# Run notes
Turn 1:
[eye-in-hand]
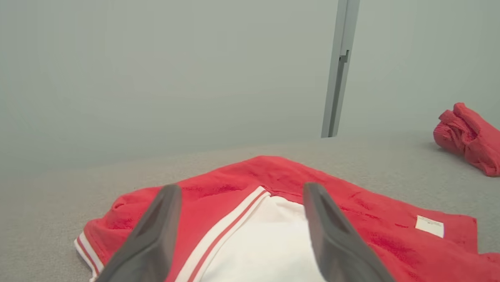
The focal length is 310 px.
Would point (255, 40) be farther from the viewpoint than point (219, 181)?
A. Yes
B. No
A. Yes

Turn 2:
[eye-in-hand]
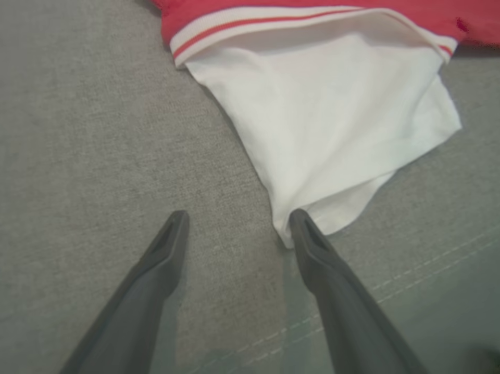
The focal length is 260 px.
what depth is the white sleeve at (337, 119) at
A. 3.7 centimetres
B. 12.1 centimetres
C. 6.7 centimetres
B. 12.1 centimetres

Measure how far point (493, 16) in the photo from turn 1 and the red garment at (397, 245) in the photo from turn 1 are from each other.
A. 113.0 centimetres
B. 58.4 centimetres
A. 113.0 centimetres

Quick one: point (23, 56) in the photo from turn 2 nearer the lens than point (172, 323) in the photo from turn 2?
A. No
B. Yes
A. No

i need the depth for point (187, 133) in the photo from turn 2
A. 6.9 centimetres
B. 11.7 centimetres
B. 11.7 centimetres

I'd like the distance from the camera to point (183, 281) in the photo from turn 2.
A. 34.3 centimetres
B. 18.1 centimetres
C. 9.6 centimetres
C. 9.6 centimetres

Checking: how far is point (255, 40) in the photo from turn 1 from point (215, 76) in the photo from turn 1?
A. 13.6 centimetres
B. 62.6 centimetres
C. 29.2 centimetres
A. 13.6 centimetres

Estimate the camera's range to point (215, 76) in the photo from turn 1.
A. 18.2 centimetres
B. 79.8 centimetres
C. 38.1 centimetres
B. 79.8 centimetres

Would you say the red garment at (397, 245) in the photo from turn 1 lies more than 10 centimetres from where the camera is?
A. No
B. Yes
B. Yes

